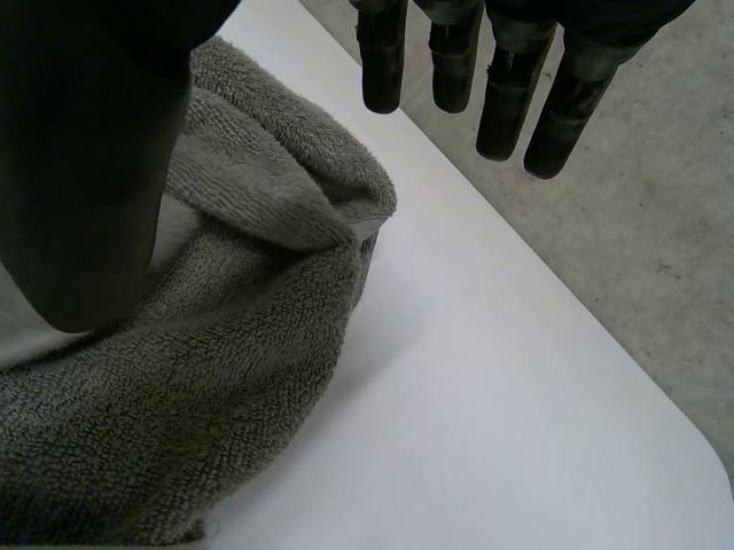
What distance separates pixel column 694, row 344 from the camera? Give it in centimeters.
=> 56.1 cm.
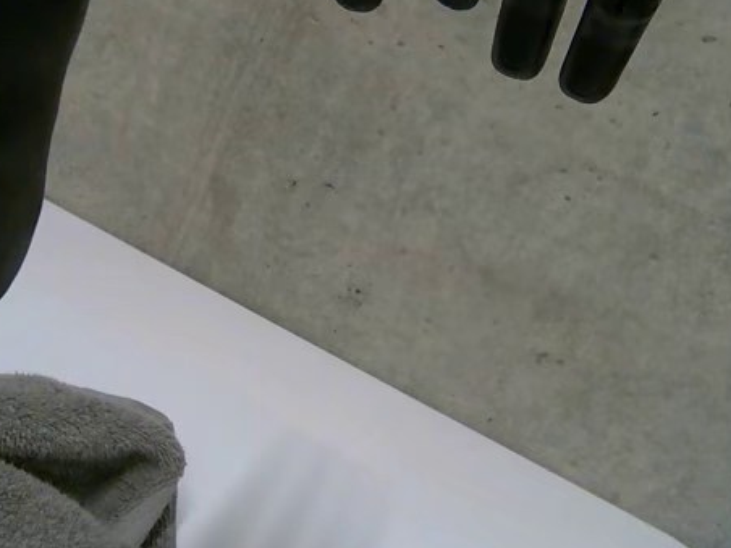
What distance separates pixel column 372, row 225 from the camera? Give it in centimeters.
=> 66.9 cm.
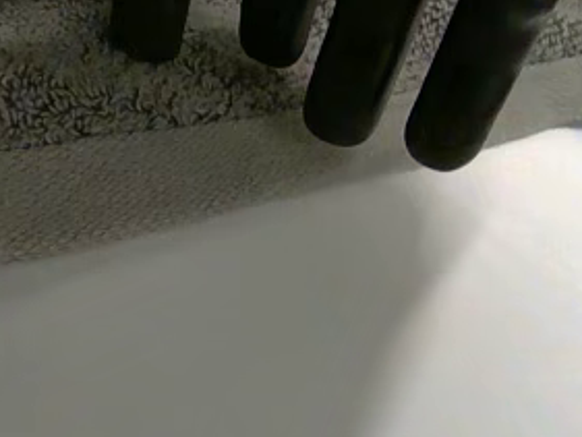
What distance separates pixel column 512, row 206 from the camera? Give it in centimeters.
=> 18.9 cm.
